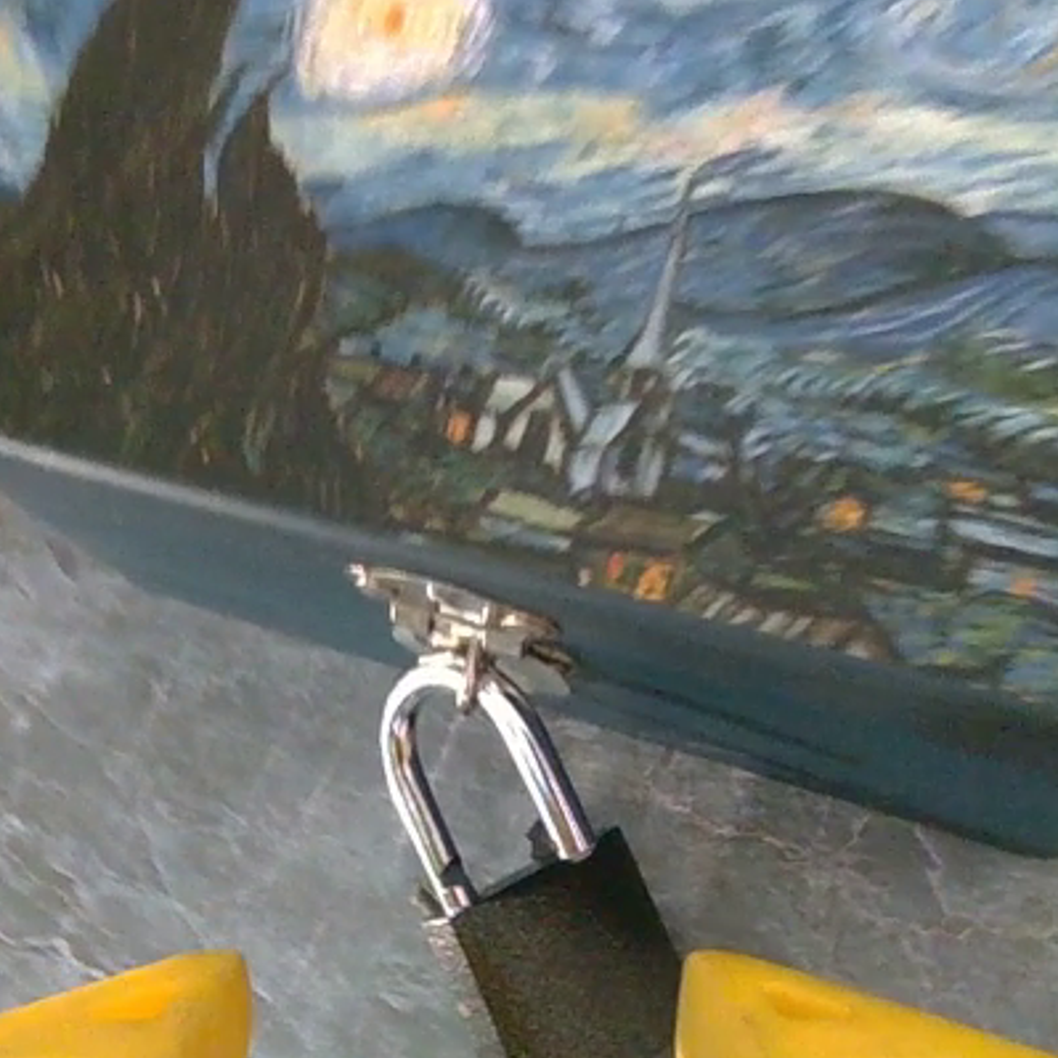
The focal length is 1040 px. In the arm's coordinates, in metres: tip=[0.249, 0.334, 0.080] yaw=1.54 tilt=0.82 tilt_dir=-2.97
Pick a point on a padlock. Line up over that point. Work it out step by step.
Padlock: at (568, 958)
Where the gripper would land: (530, 995)
Gap right in the image: about 0.005 m
Gap up in the image: about 0.004 m
Image right, in the arm's axes = (cos(yaw), sin(yaw)) = (cos(1.54), sin(1.54)) = (0.031, 1.000)
Image up, in the arm's axes = (-sin(yaw), cos(yaw)) = (-1.000, 0.031)
Move = gap right * image right + gap up * image up = 0.005 * (0.031, 1.000) + 0.004 * (-1.000, 0.031) = (-0.004, 0.005) m
Goal = tip + move = (0.249, 0.334) + (-0.004, 0.005) = (0.245, 0.339) m
Distance to move = sqrt((-0.004)^2 + 0.005^2) = 0.006 m
Lined up already (within 0.02 m)? 0.006 < 0.02, so yes
